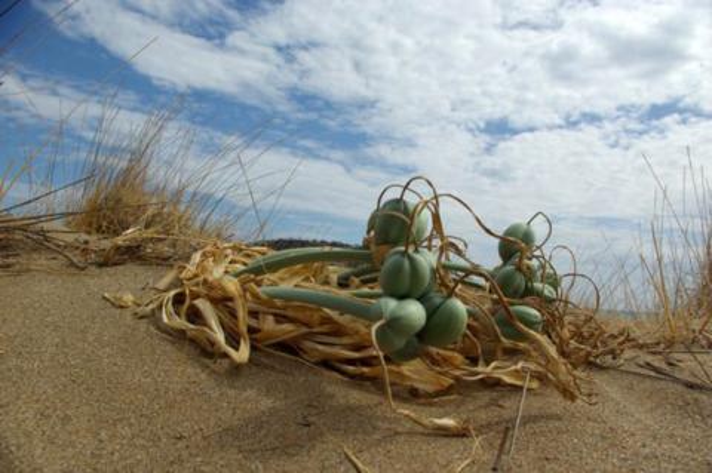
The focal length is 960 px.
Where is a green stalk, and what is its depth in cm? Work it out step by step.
Location: (301, 258)
Edge pixels: (232, 275), (370, 251)
Span in the image = √((370 − 232)² + (275 − 251)²) = 140 px
Real span ≈ 9.9 cm
Distance = focal length × real span / span in the image = 960 × 9.9 / 140 = 67.9 cm
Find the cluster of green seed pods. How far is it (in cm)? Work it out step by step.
Location: (417, 280)
Edge pixels: (236, 272), (556, 289)
Span in the image = √((556 − 236)² + (289 − 272)²) = 320 px
Real span ≈ 18.2 cm
Distance = focal length × real span / span in the image = 960 × 18.2 / 320 = 54.6 cm
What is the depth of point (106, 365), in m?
0.609
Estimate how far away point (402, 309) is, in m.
0.523
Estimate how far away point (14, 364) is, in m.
0.605
